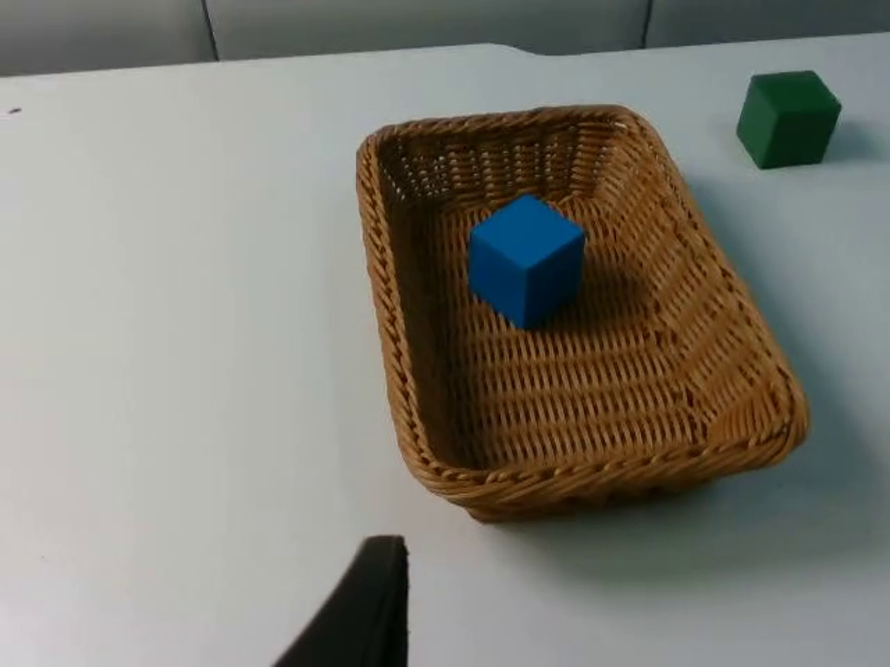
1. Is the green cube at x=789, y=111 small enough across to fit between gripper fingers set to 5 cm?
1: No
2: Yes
1: No
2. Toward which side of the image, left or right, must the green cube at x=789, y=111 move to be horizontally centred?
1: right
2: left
2: left
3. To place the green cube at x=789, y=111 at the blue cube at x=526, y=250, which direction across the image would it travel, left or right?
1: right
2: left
2: left
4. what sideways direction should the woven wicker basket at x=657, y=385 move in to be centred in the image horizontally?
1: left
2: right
1: left
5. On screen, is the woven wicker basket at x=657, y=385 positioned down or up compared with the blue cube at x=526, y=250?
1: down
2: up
1: down
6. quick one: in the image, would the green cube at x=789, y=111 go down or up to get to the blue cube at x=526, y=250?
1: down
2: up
1: down
